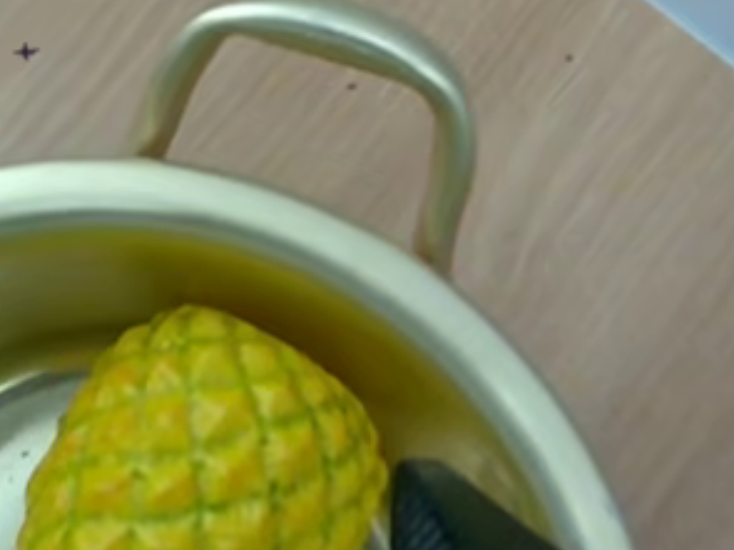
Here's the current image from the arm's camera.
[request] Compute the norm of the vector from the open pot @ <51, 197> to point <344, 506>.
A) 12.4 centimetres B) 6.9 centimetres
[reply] B
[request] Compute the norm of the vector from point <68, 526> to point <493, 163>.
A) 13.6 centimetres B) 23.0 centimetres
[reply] A
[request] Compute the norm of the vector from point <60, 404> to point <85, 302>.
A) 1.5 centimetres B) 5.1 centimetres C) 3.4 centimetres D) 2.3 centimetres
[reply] C
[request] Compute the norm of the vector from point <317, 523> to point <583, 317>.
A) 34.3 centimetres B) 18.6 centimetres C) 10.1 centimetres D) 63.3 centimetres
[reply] C
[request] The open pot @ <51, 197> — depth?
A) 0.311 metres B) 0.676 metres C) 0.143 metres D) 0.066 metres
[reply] C
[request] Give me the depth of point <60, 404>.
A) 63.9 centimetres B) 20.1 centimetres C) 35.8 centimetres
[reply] B
